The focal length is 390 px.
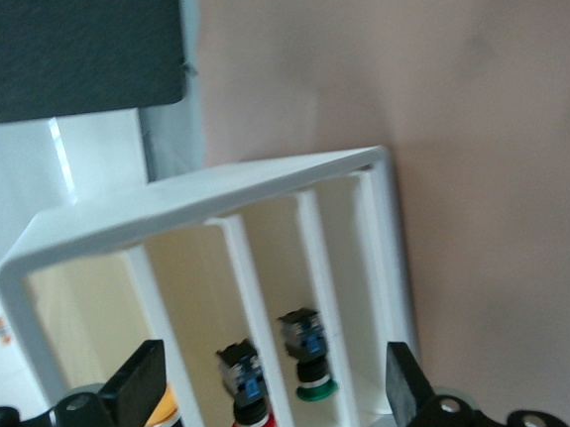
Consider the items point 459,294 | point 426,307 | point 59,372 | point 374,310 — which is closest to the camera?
point 59,372

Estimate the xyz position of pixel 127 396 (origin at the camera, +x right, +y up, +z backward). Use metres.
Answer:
(-0.049, -0.057, -0.119)

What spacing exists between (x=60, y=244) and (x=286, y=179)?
149mm

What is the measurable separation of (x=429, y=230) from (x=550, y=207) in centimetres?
10.1

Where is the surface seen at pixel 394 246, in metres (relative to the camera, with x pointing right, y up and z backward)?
(0.101, -0.030, -0.350)

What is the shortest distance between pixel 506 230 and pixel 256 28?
373 mm

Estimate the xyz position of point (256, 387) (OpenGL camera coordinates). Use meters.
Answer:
(-0.023, -0.142, -0.311)

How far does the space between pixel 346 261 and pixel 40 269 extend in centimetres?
24.8

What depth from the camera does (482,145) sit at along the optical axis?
0.876 feet

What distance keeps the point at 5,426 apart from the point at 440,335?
335mm

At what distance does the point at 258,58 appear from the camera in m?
0.49

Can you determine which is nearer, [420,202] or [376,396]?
[420,202]

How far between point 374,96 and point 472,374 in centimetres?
26.1

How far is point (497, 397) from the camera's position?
0.31 m

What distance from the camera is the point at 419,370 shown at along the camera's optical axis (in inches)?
4.93

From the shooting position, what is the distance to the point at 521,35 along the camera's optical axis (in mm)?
228

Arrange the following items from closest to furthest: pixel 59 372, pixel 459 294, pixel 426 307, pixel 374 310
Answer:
1. pixel 59 372
2. pixel 459 294
3. pixel 426 307
4. pixel 374 310

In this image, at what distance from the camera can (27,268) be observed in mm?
207

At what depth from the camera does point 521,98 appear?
237 mm

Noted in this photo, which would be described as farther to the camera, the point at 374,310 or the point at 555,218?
the point at 374,310

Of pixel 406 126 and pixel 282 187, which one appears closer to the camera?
pixel 282 187

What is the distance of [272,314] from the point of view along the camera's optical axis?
354 millimetres

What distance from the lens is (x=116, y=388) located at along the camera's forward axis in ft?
0.38
